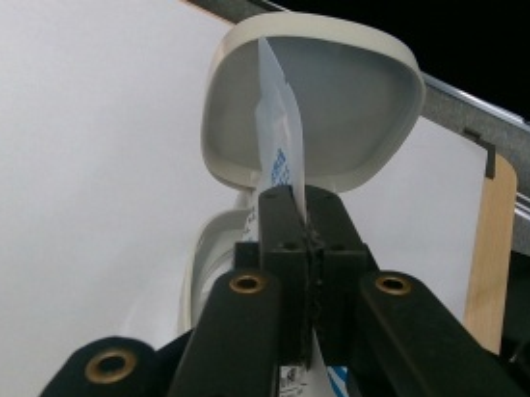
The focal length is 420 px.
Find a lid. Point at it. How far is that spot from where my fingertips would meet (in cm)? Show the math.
Where the fingertips would meet: pixel (305, 238), depth ≈ 11.2 cm
Lid: pixel (347, 64), depth ≈ 13.2 cm
Forward = object depth - fingertip depth = 13.2 - 11.2 = 2.0 cm
Right of the fingertips ≈ 1.5 cm
Down from the fingertips ≈ -5.5 cm
Straight-line distance = sqrt(forward^2 + right^2 + down^2) = sqrt(2.0^2 + 1.5^2 + (-5.5)^2) = 6.0 cm
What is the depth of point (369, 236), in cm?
31.8
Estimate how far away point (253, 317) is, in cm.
6.9
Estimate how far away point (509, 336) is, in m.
0.34
